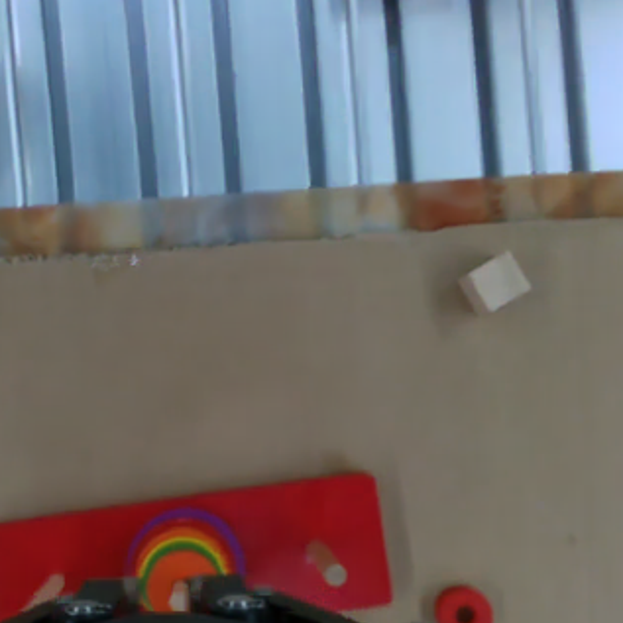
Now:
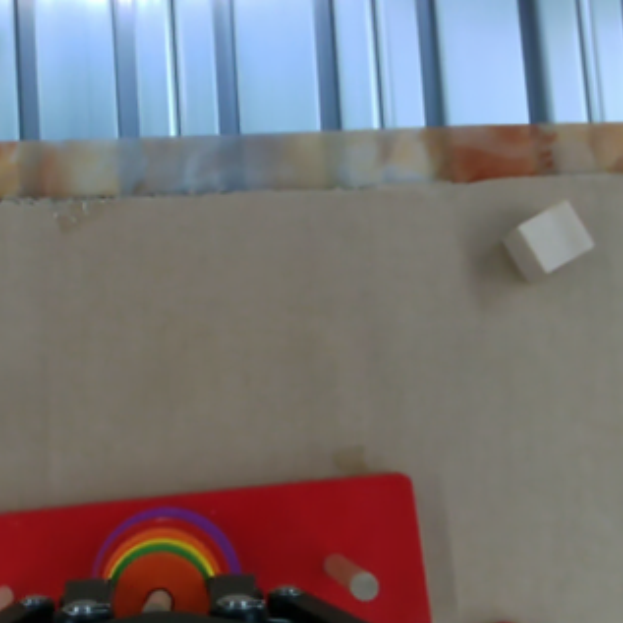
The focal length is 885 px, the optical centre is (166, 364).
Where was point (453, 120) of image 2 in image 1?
[418, 175]
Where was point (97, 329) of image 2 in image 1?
[129, 361]
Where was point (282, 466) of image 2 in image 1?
[282, 468]
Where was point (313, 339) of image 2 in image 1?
[306, 364]
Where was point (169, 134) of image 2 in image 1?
[183, 194]
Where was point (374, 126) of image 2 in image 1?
[353, 182]
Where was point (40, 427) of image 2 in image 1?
[87, 443]
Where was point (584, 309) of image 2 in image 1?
[525, 334]
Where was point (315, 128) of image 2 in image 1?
[304, 185]
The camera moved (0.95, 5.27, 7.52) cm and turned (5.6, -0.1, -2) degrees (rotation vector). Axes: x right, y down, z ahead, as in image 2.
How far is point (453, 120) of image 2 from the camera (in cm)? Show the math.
In image 1: (418, 175)
Lens distortion: small
With the camera's turn undone = (418, 175) rotated by (-5.6, 0.1, 2) degrees = (421, 273)
Shift in y = 273 − 120 = 153 px
Pixels from centre = 273 − 364 = -91 px
Depth = (focal length × move down − pixels from centre × move ahead) ÷ shift = (885 × 5.27 − (-91) × 7.52) ÷ 153 = (4663.95 − (-684.32)) ÷ 153 = 5348.27 ÷ 153 = 35.0 cm
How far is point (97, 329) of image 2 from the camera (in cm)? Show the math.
In image 1: (129, 361)
Lens distortion: small
With the camera's turn undone = (129, 361) rotated by (-5.6, 0.1, 2) degrees = (129, 446)
Shift in y = 446 − 329 = 117 px
Pixels from centre = 446 − 364 = 82 px
Depth = (focal length × move down − pixels from centre × move ahead) ÷ shift = (885 × 5.27 − 82 × 7.52) ÷ 117 = (4663.95 − 616.64) ÷ 117 = 4047.31 ÷ 117 = 34.6 cm
